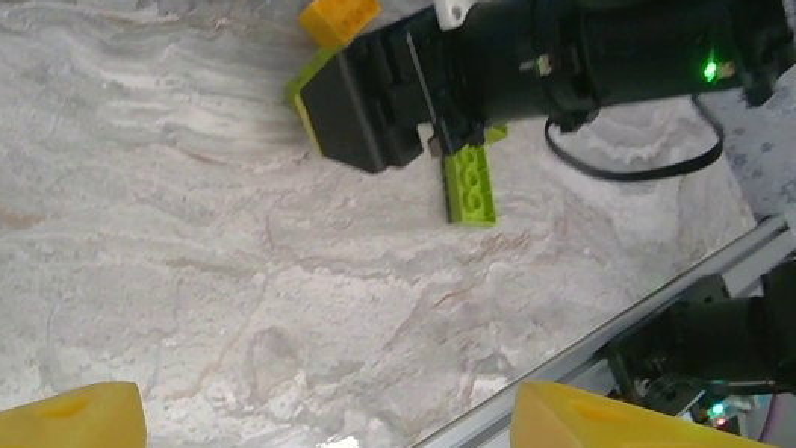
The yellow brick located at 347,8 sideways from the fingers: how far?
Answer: 13 millimetres to the right
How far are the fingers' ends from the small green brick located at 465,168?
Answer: 323 millimetres
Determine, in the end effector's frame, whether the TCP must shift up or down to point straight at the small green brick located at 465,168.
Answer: down
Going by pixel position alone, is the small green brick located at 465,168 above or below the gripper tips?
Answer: above
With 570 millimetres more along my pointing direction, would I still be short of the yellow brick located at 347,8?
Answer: no
